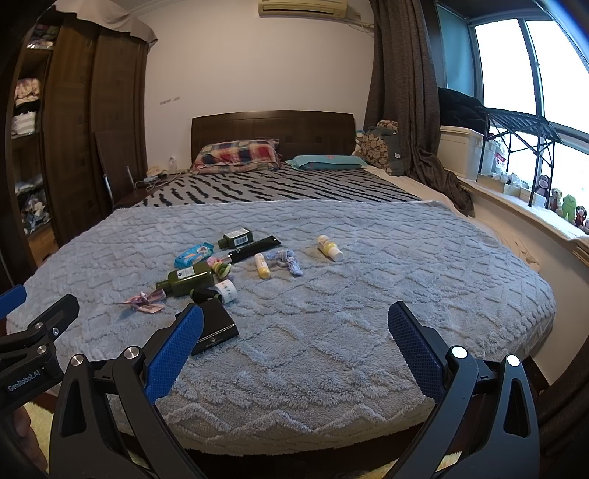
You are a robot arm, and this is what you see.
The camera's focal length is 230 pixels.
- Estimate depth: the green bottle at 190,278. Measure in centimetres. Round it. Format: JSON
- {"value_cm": 35}
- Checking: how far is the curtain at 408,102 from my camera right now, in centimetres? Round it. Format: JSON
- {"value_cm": 121}
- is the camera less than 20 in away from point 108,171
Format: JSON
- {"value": false}
